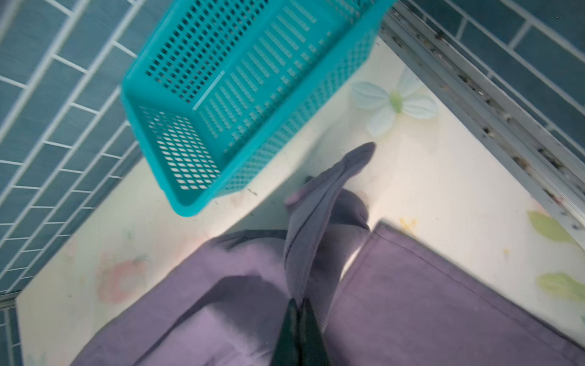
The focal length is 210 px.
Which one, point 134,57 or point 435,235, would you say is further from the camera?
point 134,57

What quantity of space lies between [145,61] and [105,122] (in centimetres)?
15.8

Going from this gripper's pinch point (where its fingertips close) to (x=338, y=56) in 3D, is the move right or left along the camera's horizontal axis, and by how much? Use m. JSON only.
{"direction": "right", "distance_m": 0.042}

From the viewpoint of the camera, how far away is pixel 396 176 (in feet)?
0.875

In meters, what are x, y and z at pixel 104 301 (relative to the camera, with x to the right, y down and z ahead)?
(-0.425, 0.230, 0.452)

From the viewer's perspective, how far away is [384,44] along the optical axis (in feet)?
0.945

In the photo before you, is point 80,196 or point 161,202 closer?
point 161,202

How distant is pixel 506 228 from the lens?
22.4 centimetres

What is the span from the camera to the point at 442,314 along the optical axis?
9.22 inches

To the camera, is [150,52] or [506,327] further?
[150,52]

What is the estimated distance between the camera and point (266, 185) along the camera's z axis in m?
0.333

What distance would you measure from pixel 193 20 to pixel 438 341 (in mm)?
519

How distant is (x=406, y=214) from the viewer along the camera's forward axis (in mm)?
258

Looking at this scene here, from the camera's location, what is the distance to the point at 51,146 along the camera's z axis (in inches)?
14.39

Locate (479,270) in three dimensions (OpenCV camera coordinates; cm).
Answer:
(20.3, 8.3, 22.8)

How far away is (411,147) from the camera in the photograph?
26.4cm

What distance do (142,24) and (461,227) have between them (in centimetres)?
50.5

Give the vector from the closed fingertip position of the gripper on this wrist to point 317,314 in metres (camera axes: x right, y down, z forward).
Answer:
(0.014, 0.021, 0.033)

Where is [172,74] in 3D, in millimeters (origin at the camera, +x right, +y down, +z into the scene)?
(-210, -183, 348)

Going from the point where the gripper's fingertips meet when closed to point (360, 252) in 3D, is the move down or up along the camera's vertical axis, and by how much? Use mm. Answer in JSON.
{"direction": "down", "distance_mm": 27}

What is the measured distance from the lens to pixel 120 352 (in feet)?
1.366

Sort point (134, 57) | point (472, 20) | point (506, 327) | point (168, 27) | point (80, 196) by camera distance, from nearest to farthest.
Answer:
point (506, 327) < point (472, 20) < point (168, 27) < point (134, 57) < point (80, 196)

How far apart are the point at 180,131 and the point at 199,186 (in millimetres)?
120

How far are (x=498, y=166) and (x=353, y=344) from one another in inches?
10.38

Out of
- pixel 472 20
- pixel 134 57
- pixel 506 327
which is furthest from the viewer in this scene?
pixel 134 57

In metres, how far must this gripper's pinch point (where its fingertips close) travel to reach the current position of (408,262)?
0.212

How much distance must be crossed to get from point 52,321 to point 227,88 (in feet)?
2.311
